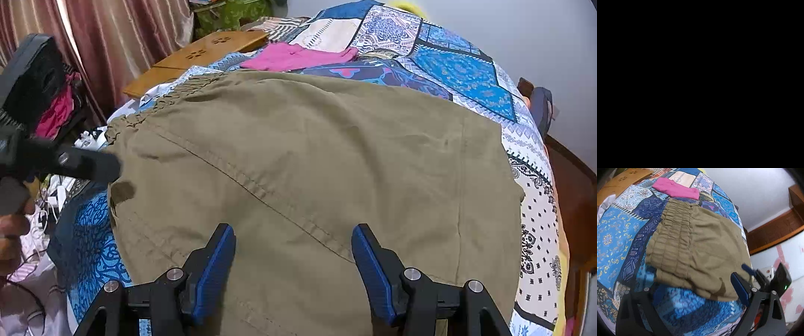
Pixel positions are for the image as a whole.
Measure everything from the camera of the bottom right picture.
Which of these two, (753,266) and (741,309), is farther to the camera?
(753,266)

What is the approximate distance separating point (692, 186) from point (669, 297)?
1.983 ft

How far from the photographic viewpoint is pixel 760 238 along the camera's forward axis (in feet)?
5.78

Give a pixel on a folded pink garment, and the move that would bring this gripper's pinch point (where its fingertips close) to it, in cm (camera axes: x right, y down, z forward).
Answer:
(675,189), offset (-13.0, -35.7, 17.9)

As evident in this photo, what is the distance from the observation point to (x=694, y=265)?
0.11 metres

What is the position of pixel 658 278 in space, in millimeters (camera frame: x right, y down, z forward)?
(-51, 32, 83)

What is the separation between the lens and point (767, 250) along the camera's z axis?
1.06 m

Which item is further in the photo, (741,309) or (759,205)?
(759,205)

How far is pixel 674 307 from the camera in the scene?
0.09m

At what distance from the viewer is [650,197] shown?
20.3cm

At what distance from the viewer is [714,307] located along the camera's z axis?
11.4 cm

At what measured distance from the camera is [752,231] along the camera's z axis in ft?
6.74

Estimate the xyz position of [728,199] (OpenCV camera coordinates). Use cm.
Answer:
(25.4, -47.9, 58.7)

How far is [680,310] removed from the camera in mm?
88

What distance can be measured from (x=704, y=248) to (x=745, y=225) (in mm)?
2482

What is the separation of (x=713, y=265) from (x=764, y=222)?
8.568 feet

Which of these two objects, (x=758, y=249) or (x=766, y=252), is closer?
(x=766, y=252)

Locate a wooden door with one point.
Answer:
[778,230]

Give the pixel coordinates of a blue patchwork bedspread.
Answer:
(616,230)

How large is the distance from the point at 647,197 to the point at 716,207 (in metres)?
0.30
